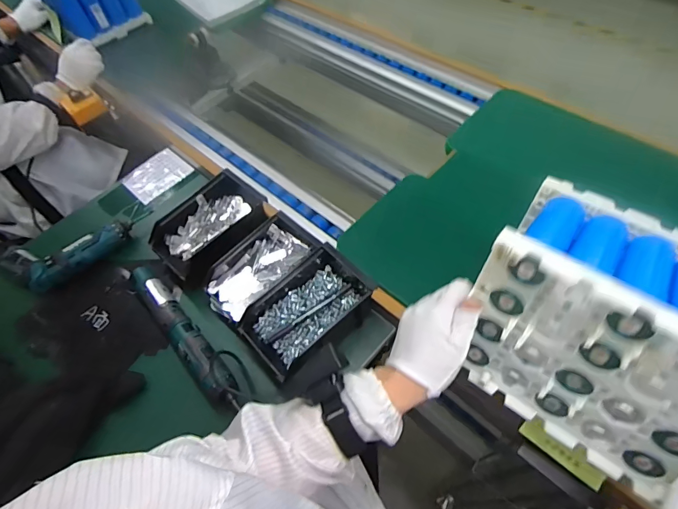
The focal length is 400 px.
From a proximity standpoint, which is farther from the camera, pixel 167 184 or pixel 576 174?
pixel 167 184

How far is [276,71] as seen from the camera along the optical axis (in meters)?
1.177

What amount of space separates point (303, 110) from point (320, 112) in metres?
0.055

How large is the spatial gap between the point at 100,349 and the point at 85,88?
25.67 inches

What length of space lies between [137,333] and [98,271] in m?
0.144

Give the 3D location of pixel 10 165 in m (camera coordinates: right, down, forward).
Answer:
(-0.706, -0.192, 0.862)

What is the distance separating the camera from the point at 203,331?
0.585m

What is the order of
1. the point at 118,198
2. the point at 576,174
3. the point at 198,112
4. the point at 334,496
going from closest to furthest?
the point at 334,496
the point at 576,174
the point at 118,198
the point at 198,112

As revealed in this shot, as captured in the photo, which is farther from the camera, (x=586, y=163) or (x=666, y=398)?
(x=586, y=163)

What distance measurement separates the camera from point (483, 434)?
812 millimetres

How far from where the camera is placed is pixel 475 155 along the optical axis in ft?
2.340

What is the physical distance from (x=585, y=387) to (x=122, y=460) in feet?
1.241

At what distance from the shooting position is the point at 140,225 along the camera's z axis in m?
0.715

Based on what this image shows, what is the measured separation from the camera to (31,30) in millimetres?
1079

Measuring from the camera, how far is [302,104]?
124.6 cm

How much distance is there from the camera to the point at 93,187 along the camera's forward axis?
39.39 inches

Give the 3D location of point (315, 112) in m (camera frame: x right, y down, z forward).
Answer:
(-0.073, -0.449, 1.269)

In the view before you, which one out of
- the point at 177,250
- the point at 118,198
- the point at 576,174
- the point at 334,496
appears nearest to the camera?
the point at 334,496

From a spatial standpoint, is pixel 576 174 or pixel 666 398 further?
pixel 576 174

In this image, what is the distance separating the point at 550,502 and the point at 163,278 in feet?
2.194

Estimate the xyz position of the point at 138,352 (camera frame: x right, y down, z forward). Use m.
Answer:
(-0.297, 0.145, 0.596)

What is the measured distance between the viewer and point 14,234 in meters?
1.005

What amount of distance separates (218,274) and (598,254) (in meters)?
0.476
